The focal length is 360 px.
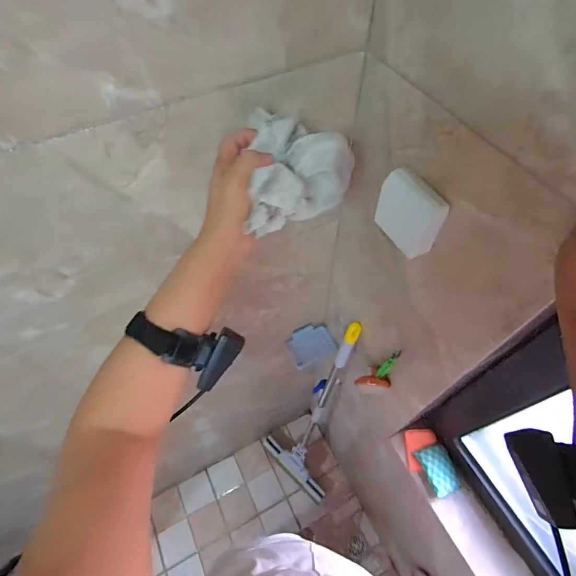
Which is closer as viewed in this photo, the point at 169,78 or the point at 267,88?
the point at 169,78

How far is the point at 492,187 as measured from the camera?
1.200 ft

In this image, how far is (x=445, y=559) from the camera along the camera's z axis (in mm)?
952

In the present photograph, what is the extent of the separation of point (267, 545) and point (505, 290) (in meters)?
0.457

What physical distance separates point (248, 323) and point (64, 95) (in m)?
0.573

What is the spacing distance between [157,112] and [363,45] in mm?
259

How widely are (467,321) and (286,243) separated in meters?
0.342

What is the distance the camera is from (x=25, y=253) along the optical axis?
17.35 inches

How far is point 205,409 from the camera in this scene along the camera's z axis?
1.647 metres

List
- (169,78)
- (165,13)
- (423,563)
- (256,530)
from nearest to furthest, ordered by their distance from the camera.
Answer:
(165,13)
(169,78)
(423,563)
(256,530)

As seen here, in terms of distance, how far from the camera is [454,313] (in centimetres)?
50.4

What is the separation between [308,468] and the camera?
173.0 cm

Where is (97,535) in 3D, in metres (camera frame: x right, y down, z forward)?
(-0.140, 0.182, 0.266)

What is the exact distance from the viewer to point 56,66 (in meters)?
0.316

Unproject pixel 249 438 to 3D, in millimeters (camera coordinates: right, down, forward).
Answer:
(-184, 710, 1705)

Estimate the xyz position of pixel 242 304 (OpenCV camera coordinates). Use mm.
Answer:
(-97, 35, 770)

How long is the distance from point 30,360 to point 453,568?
3.562 feet

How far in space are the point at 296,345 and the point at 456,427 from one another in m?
0.441

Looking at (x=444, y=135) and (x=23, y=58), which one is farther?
(x=444, y=135)

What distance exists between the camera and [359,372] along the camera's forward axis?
3.225 feet

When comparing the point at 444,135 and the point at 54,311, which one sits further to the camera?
the point at 54,311

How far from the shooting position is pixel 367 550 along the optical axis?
1471 mm

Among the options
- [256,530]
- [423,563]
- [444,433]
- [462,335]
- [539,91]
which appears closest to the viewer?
[539,91]
